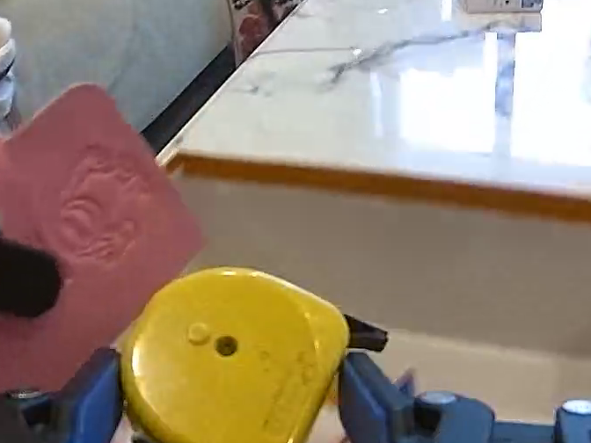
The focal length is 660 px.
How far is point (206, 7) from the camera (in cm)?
149.1
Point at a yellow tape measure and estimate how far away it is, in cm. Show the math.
Position in the image: (231, 357)
Opposite edges: (131, 328), (316, 417)
Size in the image = sqrt((316 - 131)^2 + (417 - 328)^2) = 205 px
Physical size: about 4.6 cm
Distance from the camera = focal length * physical size / size in the image = 660 * 4.6 / 205 = 14.8 cm
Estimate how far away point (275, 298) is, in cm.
15.1
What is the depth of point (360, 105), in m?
0.663
